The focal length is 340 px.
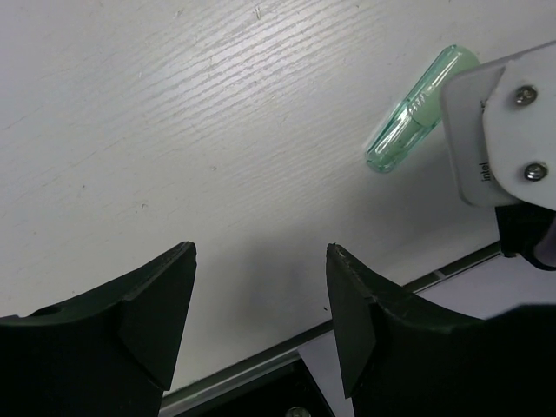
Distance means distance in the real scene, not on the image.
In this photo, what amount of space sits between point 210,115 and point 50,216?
13.2 cm

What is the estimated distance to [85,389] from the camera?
67 mm

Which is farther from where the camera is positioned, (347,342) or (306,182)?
(306,182)

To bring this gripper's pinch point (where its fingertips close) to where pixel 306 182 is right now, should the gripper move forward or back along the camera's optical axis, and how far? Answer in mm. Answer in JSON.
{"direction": "forward", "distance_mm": 76}

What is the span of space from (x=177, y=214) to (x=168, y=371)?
13.1 centimetres

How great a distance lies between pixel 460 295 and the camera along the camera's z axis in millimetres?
237

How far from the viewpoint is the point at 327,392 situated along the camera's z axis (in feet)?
0.833

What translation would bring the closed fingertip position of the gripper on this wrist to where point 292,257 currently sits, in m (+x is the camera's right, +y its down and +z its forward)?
(0.020, 0.015, 0.087)

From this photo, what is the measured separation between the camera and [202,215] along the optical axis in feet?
0.759

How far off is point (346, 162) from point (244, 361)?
0.536ft

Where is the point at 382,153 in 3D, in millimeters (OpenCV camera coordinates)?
(70, -37, 213)

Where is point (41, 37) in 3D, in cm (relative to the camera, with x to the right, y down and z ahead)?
(-14.4, -10.9, 21.1)

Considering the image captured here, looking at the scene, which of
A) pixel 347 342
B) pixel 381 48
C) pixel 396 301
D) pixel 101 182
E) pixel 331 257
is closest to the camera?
pixel 396 301

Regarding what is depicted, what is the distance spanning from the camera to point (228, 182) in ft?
0.743

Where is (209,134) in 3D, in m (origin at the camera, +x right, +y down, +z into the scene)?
(-0.040, -0.050, 0.221)

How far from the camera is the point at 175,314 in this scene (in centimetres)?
12.1

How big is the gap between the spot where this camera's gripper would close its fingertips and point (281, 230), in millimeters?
84

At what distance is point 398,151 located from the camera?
0.212 m

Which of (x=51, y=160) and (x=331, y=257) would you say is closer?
(x=331, y=257)

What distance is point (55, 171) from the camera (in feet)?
0.747

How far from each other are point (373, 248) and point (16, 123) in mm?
252

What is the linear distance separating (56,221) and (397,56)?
0.250 m

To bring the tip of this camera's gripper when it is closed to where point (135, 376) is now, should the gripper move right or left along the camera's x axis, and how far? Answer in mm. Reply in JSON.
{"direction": "left", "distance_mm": 30}

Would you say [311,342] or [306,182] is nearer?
[306,182]

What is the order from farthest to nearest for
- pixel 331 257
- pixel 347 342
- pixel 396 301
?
1. pixel 331 257
2. pixel 347 342
3. pixel 396 301

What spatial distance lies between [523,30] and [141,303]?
25.6cm

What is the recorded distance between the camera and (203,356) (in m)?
0.253
